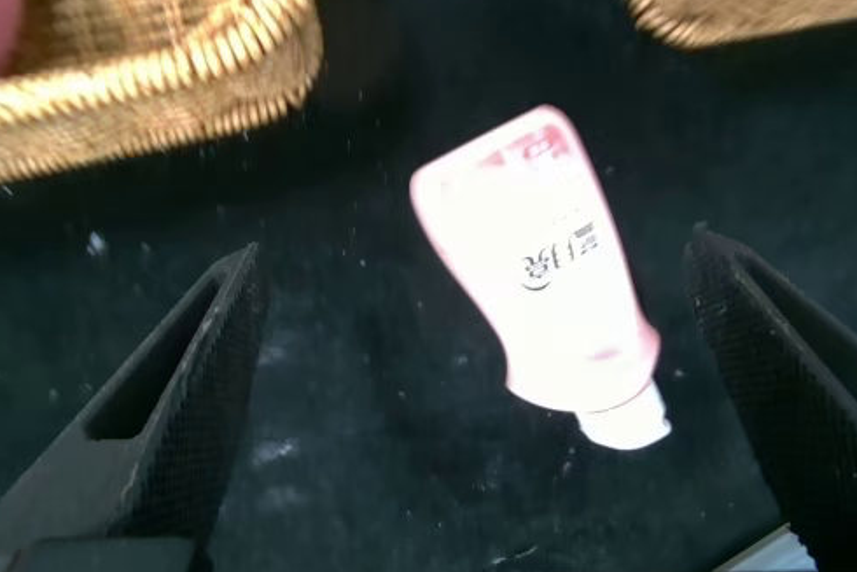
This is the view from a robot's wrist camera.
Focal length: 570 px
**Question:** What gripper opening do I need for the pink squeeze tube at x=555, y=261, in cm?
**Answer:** around 4.9 centimeters

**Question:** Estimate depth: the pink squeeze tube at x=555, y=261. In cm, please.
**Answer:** around 17.3 centimeters

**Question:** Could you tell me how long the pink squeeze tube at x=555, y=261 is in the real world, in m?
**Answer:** around 0.095 meters

